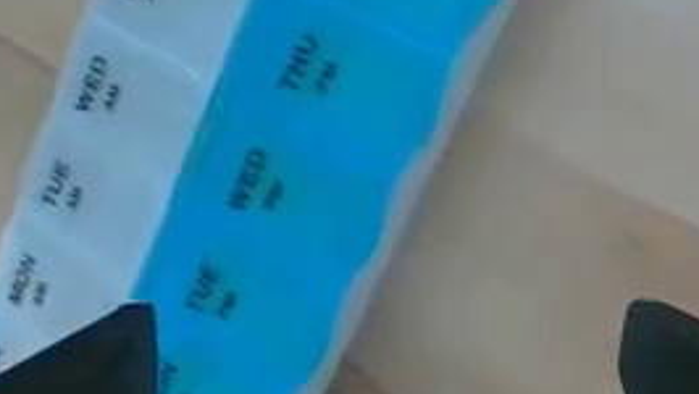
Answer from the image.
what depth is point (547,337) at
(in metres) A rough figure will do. 0.19
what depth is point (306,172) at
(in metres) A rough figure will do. 0.18
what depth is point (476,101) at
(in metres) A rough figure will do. 0.19
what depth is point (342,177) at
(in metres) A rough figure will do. 0.17
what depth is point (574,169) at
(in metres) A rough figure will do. 0.19
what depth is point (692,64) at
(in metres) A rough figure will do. 0.17
